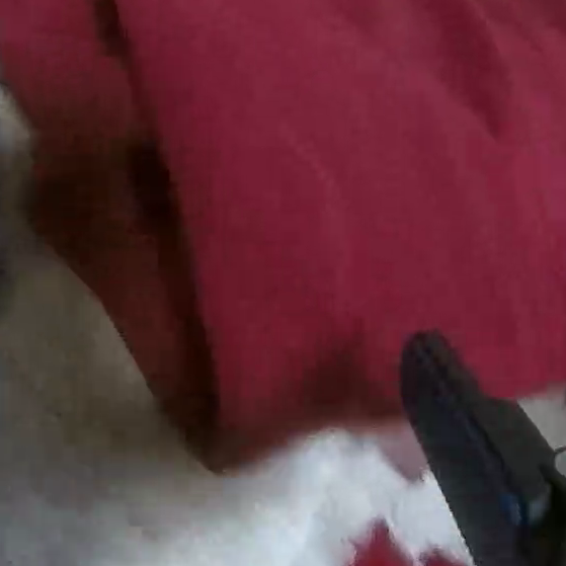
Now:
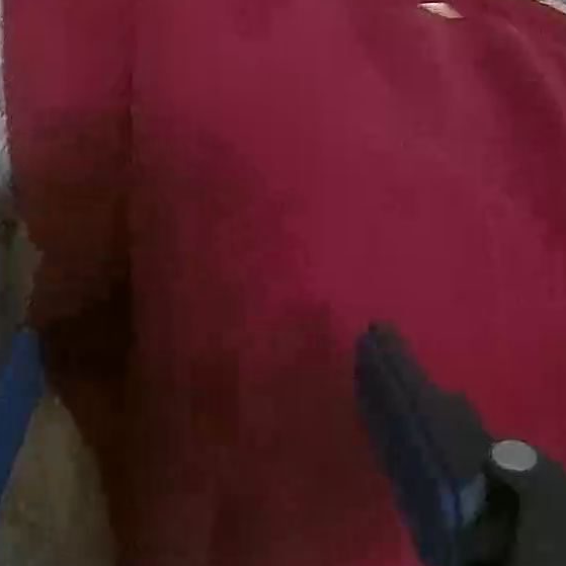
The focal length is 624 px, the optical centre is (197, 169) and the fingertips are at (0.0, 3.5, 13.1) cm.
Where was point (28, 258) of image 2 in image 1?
[14, 132]
